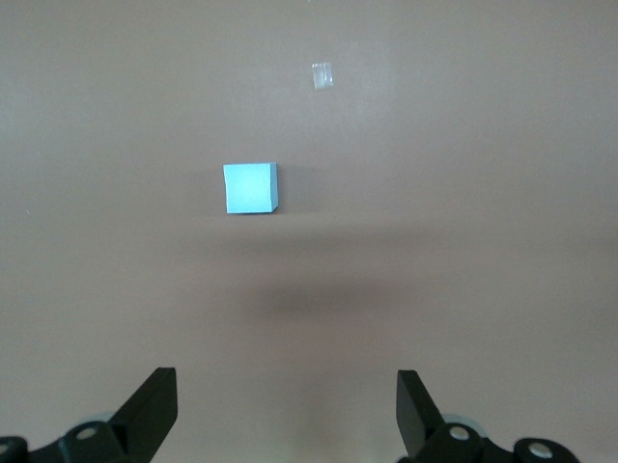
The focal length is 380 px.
Question: From the camera's viewpoint, is the point at (410, 385) closer in than the blue cube seen at (252, 188)?
1. No
2. Yes
Answer: 2

Question: i need the depth for the point at (325, 56)
1. 13 in
2. 19 in
Answer: 2

Question: How far does the camera sit from the point at (603, 47)?
1. 12 in
2. 41 in
3. 28 in
4. 19 in
Answer: 4

